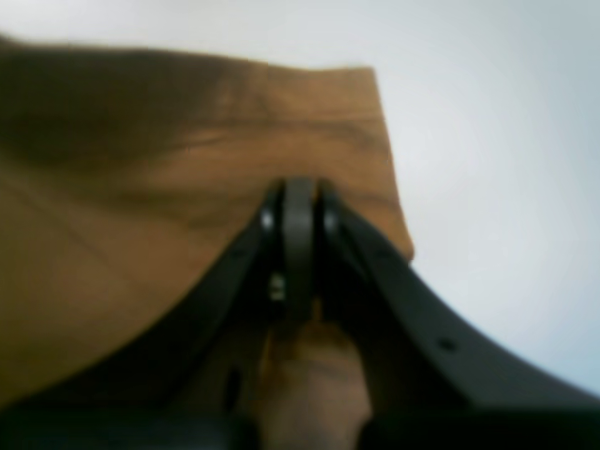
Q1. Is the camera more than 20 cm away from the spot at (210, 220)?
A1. no

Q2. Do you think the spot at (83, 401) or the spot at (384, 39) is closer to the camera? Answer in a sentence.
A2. Comparing how far the spot at (83, 401) and the spot at (384, 39) are from the camera, the nearer is the spot at (83, 401).

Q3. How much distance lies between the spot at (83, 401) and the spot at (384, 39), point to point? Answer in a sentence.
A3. distance from the spot at (83, 401) to the spot at (384, 39) is roughly 16.1 cm

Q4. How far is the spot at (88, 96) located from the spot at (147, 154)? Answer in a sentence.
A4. A straight line from the spot at (88, 96) to the spot at (147, 154) would be 3.0 cm long.

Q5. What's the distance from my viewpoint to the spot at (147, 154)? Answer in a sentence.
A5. As far as I can tell, the spot at (147, 154) is 13.2 cm from the camera.

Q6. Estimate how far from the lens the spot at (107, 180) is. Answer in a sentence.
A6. The camera depth at the spot at (107, 180) is 12.9 cm.

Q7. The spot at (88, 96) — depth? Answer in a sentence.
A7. The range from the camera to the spot at (88, 96) is 13.1 cm.

